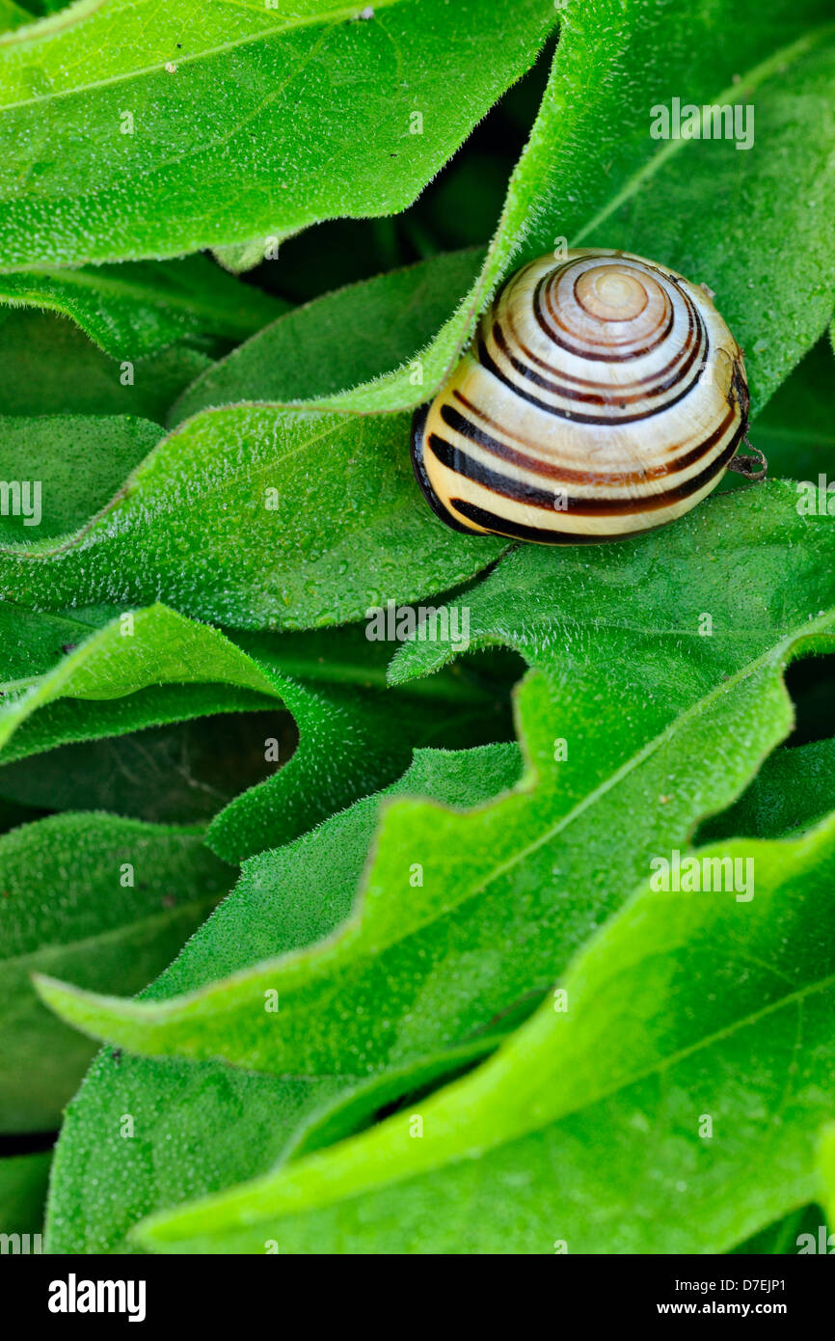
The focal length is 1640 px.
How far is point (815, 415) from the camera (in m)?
0.117
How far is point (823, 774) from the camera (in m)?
0.100
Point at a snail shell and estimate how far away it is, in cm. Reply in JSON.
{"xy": [583, 405], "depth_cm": 10.0}
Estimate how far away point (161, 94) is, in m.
0.098
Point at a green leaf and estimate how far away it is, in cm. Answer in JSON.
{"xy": [219, 1096], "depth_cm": 9.2}
